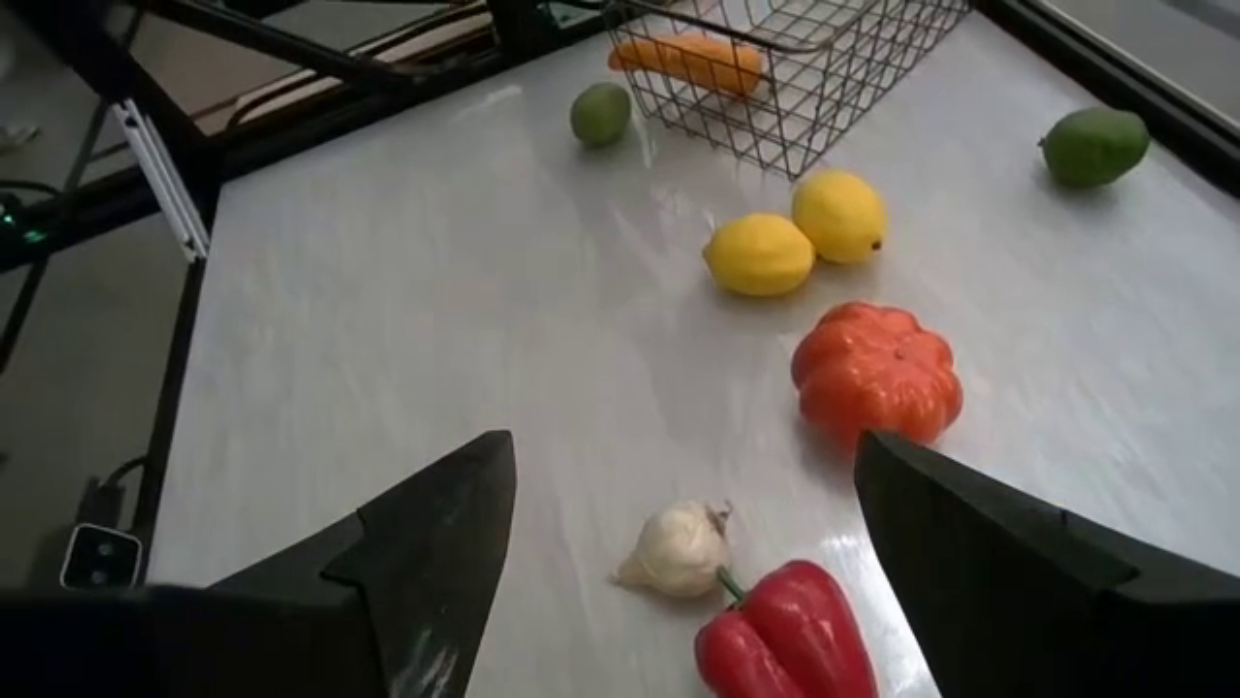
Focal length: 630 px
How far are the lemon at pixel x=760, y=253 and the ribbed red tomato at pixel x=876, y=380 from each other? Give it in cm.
12.3 centimetres
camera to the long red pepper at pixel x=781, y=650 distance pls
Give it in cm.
25.1 centimetres
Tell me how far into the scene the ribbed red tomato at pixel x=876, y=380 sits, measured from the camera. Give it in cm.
29.6 centimetres
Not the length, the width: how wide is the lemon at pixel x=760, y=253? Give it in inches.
2.7 inches
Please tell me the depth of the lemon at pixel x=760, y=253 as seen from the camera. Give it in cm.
38.7 centimetres
